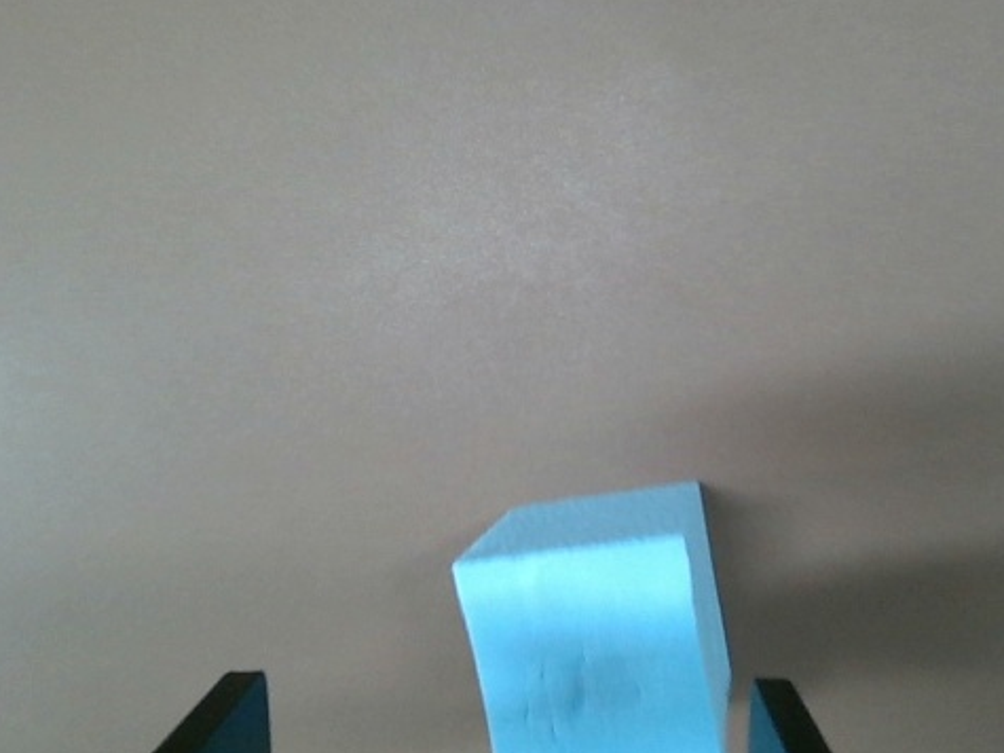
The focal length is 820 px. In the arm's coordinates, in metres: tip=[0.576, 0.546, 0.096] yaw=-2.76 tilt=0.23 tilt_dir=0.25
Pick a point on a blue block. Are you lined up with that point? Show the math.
Blue block: pixel (590, 603)
Spot straight below the gripper: (544, 649)
Offset right in the picture ~ 0.010 m
Offset up in the picture ~ 0.011 m
Picture right, in the arm's axes = (cos(yaw), sin(yaw)) = (cos(-2.76), sin(-2.76)) = (-0.928, -0.372)
Picture up, in the arm's axes = (-sin(yaw), cos(yaw)) = (0.372, -0.928)
Move = offset right * picture right + offset up * picture up = 0.010 * (-0.928, -0.372) + 0.011 * (0.372, -0.928) = (-0.005, -0.014) m
New position = tip + move = (0.576, 0.546) + (-0.005, -0.014) = (0.571, 0.532) m
Distance to move = sqrt((-0.005)**2 + (-0.014)**2) = 0.015 m
Lined up (within 0.02 m)? 0.015 < 0.02, so yes
